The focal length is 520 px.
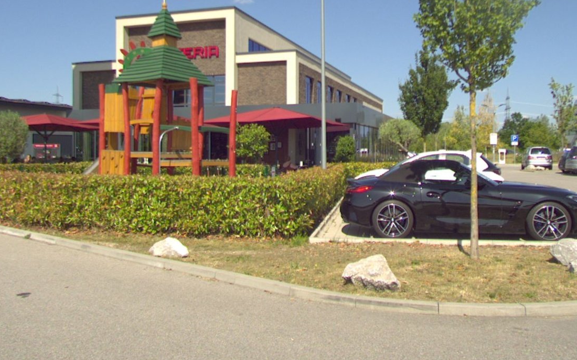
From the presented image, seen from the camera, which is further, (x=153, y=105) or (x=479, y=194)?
(x=153, y=105)

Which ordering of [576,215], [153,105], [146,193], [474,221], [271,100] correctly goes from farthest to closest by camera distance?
[271,100], [153,105], [146,193], [576,215], [474,221]

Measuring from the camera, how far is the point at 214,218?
9.05 m

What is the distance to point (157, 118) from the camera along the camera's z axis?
1472 centimetres

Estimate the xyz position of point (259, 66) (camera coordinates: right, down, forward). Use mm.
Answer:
(-1579, -6187, 29065)

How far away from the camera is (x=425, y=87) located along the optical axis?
76.4 feet

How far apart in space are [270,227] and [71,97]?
28.3m

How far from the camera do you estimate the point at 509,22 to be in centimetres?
620

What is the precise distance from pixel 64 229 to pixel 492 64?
7778 mm

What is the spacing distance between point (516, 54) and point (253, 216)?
4750mm

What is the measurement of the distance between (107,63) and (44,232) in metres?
24.7

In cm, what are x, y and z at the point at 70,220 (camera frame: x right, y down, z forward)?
(-393, 70, 961)

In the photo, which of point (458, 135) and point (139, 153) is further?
point (458, 135)

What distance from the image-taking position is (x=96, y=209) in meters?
9.41

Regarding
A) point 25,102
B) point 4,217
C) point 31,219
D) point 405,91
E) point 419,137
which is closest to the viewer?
point 31,219

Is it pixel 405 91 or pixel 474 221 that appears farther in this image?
pixel 405 91

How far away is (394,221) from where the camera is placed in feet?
28.4

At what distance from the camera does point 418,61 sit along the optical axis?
76.8 ft

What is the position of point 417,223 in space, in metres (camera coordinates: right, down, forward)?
(2.15, 0.69, 8.68)

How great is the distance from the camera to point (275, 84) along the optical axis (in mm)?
28840

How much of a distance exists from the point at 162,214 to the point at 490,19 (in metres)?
6.25

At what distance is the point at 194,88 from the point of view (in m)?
11.8

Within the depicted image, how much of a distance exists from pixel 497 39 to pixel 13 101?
4484cm
